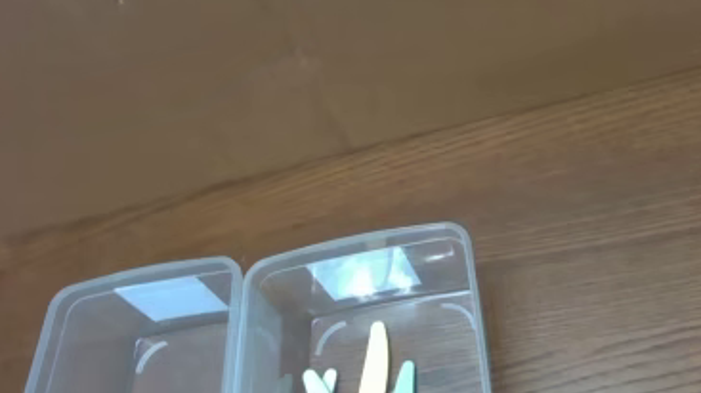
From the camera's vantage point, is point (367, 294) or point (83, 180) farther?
point (83, 180)

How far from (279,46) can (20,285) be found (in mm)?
437

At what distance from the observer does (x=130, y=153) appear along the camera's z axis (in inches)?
26.82

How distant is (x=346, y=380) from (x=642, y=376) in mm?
243

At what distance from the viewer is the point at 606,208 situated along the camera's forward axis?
1.722 feet

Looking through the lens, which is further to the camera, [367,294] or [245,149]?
[245,149]

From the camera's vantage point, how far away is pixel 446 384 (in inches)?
19.39

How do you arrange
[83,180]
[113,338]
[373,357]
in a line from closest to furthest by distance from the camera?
[373,357] → [113,338] → [83,180]

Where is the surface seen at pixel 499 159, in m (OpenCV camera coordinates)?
(0.146, -0.037, 0.598)

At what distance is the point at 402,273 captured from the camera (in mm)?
516

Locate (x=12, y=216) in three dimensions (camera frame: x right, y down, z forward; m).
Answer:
(-0.386, 0.026, 0.775)

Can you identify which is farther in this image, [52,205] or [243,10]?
[52,205]

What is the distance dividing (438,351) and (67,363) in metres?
0.321

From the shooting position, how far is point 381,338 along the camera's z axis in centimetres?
53.1

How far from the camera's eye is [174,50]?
0.566m

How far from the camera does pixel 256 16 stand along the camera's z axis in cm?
53.5

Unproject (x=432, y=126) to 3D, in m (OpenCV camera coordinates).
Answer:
(0.086, -0.071, 0.642)

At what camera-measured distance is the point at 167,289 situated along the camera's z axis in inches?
22.38

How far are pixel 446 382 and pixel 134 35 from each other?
38.6 centimetres

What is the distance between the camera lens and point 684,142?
530 millimetres

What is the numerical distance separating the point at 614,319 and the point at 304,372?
265 mm

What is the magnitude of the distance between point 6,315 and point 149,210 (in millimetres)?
193

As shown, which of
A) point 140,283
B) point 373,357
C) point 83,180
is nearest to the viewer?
point 373,357
